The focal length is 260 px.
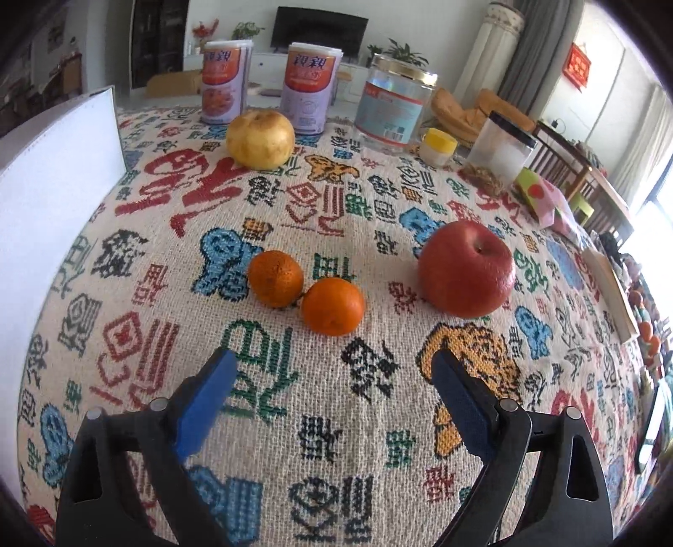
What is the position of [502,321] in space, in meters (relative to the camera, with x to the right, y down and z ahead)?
(0.136, 0.034, 0.175)

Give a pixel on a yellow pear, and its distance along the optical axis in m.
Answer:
(260, 139), 0.189 m

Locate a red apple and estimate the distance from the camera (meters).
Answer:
[467, 269], 0.133 meters

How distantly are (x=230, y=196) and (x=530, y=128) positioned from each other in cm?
230.9

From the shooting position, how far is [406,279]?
7.08 inches

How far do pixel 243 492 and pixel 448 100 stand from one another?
6.942 ft

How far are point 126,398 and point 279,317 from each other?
100 mm

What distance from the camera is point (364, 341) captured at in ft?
0.468

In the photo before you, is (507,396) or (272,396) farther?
(507,396)

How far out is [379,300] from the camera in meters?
0.161

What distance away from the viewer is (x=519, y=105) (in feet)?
4.726

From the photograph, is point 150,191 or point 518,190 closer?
point 150,191

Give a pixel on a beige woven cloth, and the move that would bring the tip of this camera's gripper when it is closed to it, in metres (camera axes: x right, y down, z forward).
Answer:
(336, 404), offset (0.002, 0.028, -0.011)

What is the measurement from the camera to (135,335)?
11.2 cm

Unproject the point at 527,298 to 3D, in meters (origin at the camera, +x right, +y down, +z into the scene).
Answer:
(0.188, 0.020, 0.200)

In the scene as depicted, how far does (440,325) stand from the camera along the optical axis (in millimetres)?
161

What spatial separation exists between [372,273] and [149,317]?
0.145 meters

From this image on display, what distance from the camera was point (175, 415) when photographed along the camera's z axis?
0.060 metres

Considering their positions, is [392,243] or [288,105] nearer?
[392,243]

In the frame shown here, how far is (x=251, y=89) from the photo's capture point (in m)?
1.732
